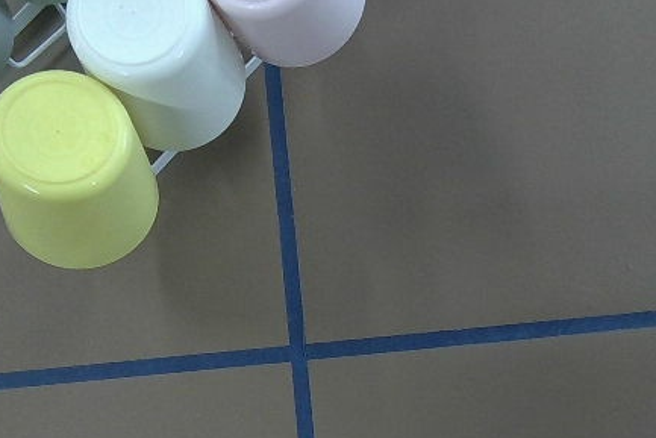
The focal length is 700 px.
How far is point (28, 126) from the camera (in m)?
0.280
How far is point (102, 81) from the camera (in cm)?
29.2
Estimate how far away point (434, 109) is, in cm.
43.8
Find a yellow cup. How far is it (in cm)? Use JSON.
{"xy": [73, 179], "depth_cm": 28.1}
